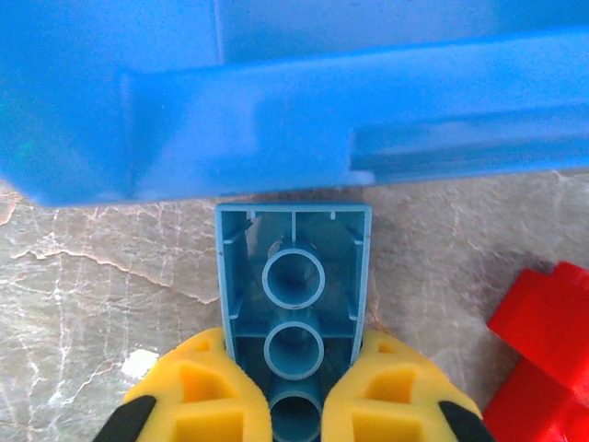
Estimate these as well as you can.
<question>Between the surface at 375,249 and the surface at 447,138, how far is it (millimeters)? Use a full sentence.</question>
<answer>The distance separating the surface at 447,138 and the surface at 375,249 is roughly 58 mm.</answer>
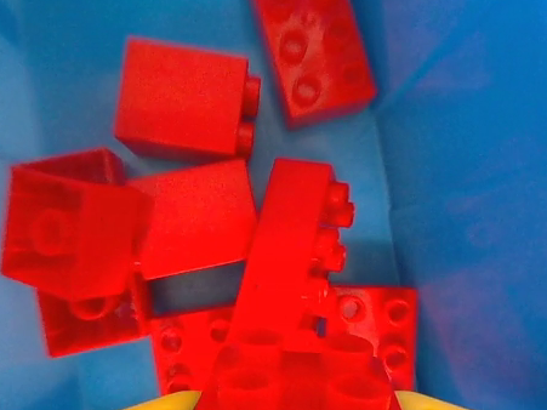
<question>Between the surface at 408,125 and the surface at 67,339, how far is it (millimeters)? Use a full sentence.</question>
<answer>The distance separating the surface at 67,339 and the surface at 408,125 is roughly 131 mm.</answer>
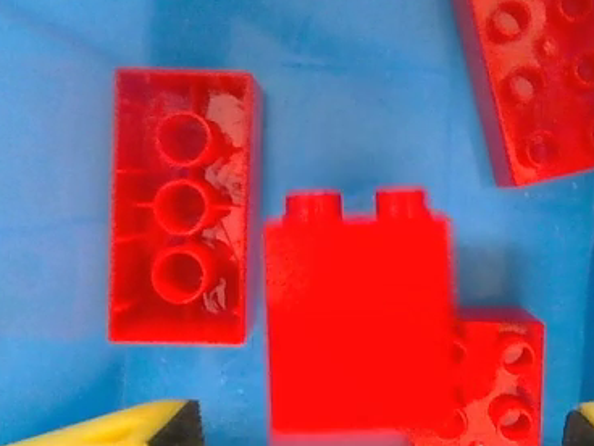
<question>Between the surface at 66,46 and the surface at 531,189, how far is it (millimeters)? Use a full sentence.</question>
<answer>The distance separating the surface at 531,189 and the surface at 66,46 is roughly 119 mm.</answer>
